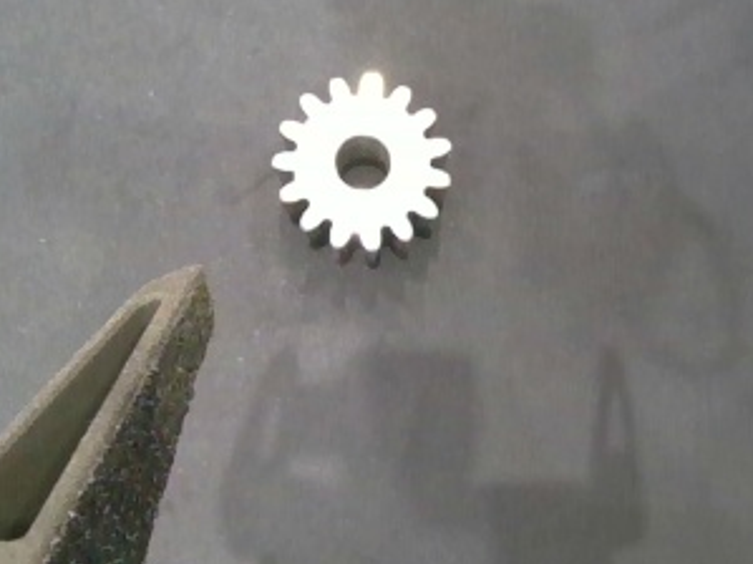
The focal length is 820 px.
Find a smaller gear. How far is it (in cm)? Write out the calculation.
Pixel: (358, 205)
Endpoints: (305, 118), (428, 221)
Size in pixels = sqrt((428 - 305)^2 + (221 - 118)^2) = 160 px
Physical size ≈ 4.5 cm
Depth = focal length * physical size / size in pixels = 820 * 4.5 / 160 = 23.1 cm
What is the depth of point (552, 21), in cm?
26.9
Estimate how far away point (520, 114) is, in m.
0.27
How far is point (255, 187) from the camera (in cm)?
25.7
